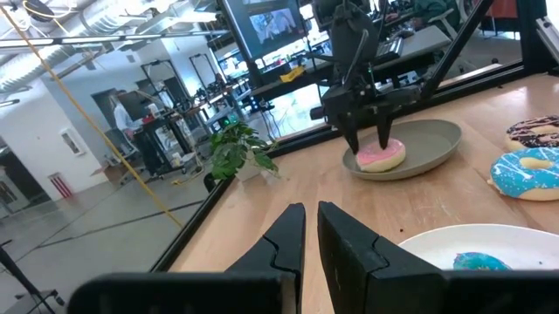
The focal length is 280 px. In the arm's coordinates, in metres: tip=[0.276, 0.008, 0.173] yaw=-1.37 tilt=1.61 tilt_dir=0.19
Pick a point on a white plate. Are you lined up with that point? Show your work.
White plate: at (525, 247)
Spot straight below the gripper: below the image
Error right in the image ≈ 0.154 m
Error up in the image ≈ 0.113 m
Image right, in the arm's axes = (cos(yaw), sin(yaw)) = (cos(-1.37), sin(-1.37)) = (0.199, -0.980)
Image up, in the arm's axes = (-sin(yaw), cos(yaw)) = (0.980, 0.199)
Move = error right × image right + error up × image up = 0.154 × (0.199, -0.980) + 0.113 × (0.980, 0.199) = (0.141, -0.128) m
New position = tip + move = (0.276, 0.008) + (0.141, -0.128) = (0.417, -0.120) m
Distance to move = √(0.141² + (-0.128)²) = 0.190 m
Lined up (within 0.02 m)? 0.190 ≥ 0.02, so no
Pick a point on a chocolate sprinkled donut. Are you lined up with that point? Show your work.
Chocolate sprinkled donut: at (533, 138)
Spot straight below the gripper: below the image
Error right in the image ≈ 0.271 m
Error up in the image ≈ 0.244 m
Image right, in the arm's axes = (cos(yaw), sin(yaw)) = (cos(-1.37), sin(-1.37)) = (0.199, -0.980)
Image up, in the arm's axes = (-sin(yaw), cos(yaw)) = (0.980, 0.199)
Move = error right × image right + error up × image up = 0.271 × (0.199, -0.980) + 0.244 × (0.980, 0.199) = (0.293, -0.217) m
New position = tip + move = (0.276, 0.008) + (0.293, -0.217) = (0.569, -0.209) m
Distance to move = √(0.293² + (-0.217)²) = 0.365 m
Lined up (within 0.02 m)? 0.365 ≥ 0.02, so no
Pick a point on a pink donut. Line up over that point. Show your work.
Pink donut: at (377, 160)
Spot straight below the gripper: below the image
Error right in the image ≈ 0.103 m
Error up in the image ≈ 0.338 m
Image right, in the arm's axes = (cos(yaw), sin(yaw)) = (cos(-1.37), sin(-1.37)) = (0.199, -0.980)
Image up, in the arm's axes = (-sin(yaw), cos(yaw)) = (0.980, 0.199)
Move = error right × image right + error up × image up = 0.103 × (0.199, -0.980) + 0.338 × (0.980, 0.199) = (0.352, -0.034) m
New position = tip + move = (0.276, 0.008) + (0.352, -0.034) = (0.628, -0.026) m
Distance to move = √(0.352² + (-0.034)²) = 0.354 m
Lined up already (within 0.02 m)? 0.354 ≥ 0.02, so no
